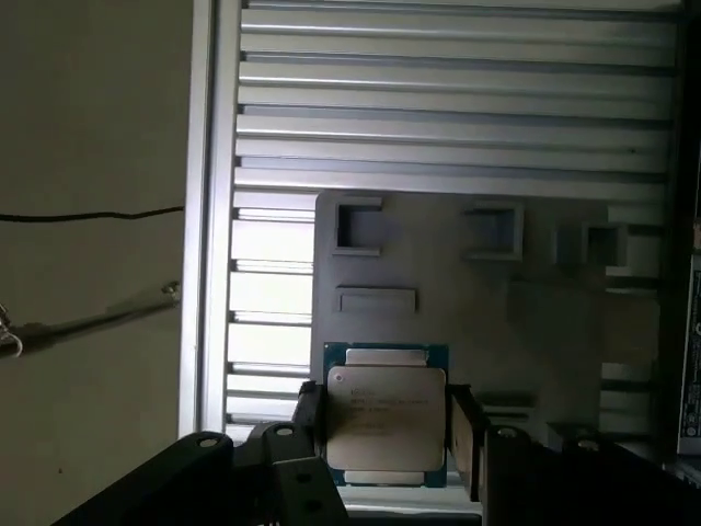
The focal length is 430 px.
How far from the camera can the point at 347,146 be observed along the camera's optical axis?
1.074ft

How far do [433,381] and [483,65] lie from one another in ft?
0.873

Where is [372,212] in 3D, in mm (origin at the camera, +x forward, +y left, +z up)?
(322, -16, 42)

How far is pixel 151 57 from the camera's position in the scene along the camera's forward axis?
1.151 meters

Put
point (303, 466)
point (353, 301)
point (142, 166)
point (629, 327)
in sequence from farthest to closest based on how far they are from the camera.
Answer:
point (142, 166) → point (353, 301) → point (629, 327) → point (303, 466)

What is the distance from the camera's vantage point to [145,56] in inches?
45.33

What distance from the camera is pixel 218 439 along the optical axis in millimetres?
104

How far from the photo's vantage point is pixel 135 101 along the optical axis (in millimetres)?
1154

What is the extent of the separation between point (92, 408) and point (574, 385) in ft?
4.163

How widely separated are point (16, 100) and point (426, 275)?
4.451 feet

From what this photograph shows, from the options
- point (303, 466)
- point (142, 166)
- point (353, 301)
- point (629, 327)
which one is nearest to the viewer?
point (303, 466)

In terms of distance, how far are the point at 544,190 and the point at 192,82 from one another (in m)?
0.279

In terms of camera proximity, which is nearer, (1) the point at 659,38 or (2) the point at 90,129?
(1) the point at 659,38

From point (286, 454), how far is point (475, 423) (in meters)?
0.058

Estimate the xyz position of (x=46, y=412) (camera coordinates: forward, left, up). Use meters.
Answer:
(1.187, 0.846, -0.400)

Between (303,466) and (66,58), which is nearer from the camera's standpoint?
(303,466)

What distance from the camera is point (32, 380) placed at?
46.50 inches

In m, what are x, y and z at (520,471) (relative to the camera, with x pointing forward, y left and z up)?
(0.096, -0.038, -0.045)

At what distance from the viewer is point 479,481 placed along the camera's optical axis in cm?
11.7

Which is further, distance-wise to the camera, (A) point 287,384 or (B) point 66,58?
(B) point 66,58

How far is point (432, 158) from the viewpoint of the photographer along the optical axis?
326 millimetres

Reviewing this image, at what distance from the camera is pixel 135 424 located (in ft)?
3.885

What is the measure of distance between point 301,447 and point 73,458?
55.88 inches
